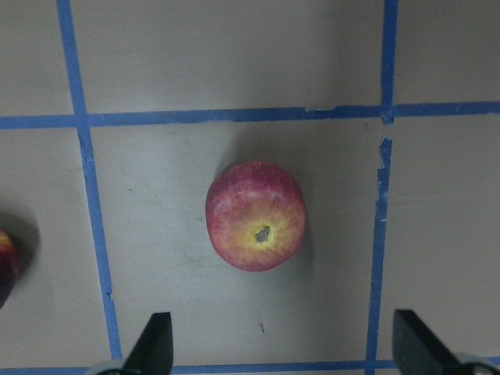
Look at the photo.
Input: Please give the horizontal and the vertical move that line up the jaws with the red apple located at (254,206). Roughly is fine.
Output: Left 12 mm and up 37 mm
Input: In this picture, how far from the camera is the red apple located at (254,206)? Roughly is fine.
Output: 235 mm
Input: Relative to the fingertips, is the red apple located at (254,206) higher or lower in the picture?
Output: Higher
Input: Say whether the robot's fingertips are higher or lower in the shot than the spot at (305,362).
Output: Higher
